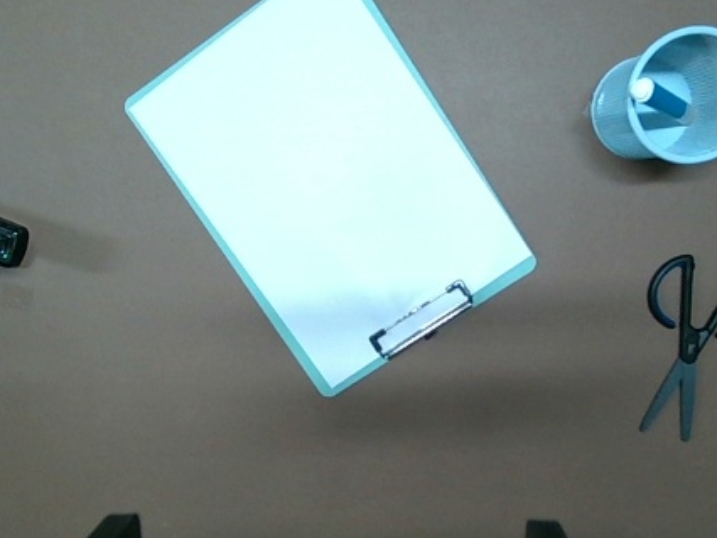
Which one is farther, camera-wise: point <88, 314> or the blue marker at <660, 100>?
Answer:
Point <88, 314>
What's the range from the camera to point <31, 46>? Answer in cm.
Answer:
Around 56.8 cm
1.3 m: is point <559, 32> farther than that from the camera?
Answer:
No
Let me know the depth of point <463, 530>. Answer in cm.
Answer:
Around 58.2 cm
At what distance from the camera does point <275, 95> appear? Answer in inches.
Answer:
Around 21.8 in
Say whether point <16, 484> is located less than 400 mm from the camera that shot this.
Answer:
No
